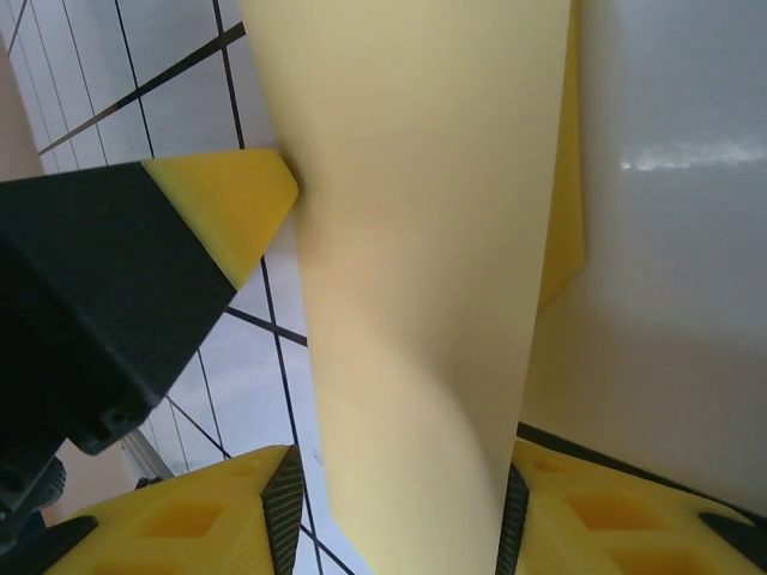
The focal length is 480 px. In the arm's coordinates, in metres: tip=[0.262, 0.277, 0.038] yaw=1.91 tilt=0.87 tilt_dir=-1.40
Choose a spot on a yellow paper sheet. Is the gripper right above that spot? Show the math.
Yellow paper sheet: pixel (414, 110)
Where the gripper would land: (472, 419)
Gap right in the image ≈ -0.017 m
Gap up in the image ≈ 0.066 m
Image right, in the arm's axes = (cos(yaw), sin(yaw)) = (cos(1.91), sin(1.91)) = (-0.333, 0.943)
Image up, in the arm's axes = (-sin(yaw), cos(yaw)) = (-0.943, -0.333)
Move = gap right × image right + gap up × image up = -0.017 × (-0.333, 0.943) + 0.066 × (-0.943, -0.333) = (-0.057, -0.038) m
Goal = tip + move = (0.262, 0.277) + (-0.057, -0.038) = (0.205, 0.239) m
Distance to move = √((-0.057)² + (-0.038)²) = 0.069 m
Lined up (within 0.02 m)? 0.069 ≥ 0.02, so no
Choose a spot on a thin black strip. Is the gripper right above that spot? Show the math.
Thin black strip: pixel (235, 32)
Where the gripper would land: (472, 419)
Gap right in the image ≈ -0.095 m
Gap up in the image ≈ 0.093 m
Image right, in the arm's axes = (cos(yaw), sin(yaw)) = (cos(1.91), sin(1.91)) = (-0.333, 0.943)
Image up, in the arm's axes = (-sin(yaw), cos(yaw)) = (-0.943, -0.333)
Move = gap right × image right + gap up × image up = -0.095 × (-0.333, 0.943) + 0.093 × (-0.943, -0.333) = (-0.056, -0.121) m
Goal = tip + move = (0.262, 0.277) + (-0.056, -0.121) = (0.206, 0.156) m
Distance to move = √((-0.056)² + (-0.121)²) = 0.133 m
Lined up (within 0.02 m)? 0.133 ≥ 0.02, so no
